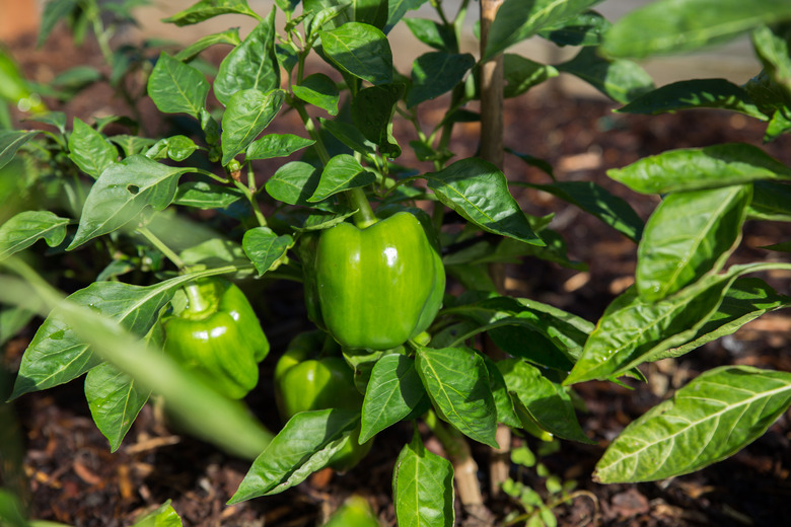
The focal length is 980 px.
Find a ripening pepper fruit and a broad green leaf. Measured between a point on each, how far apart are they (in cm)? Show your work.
Ripening pepper fruit: pixel (377, 282), depth ≈ 59.9 cm
Broad green leaf: pixel (72, 348), depth ≈ 57.6 cm
Difference in the image plane ≈ 18.3 cm
Depth difference = 59.9 - 57.6 = 2.3 cm
Total distance = sqrt(difference in the image plane^2 + depth difference^2) = sqrt(18.3^2 + 2.3^2) = 18.4 cm
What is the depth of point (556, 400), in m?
0.610
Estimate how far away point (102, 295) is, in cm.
59.7
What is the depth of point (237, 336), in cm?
66.5
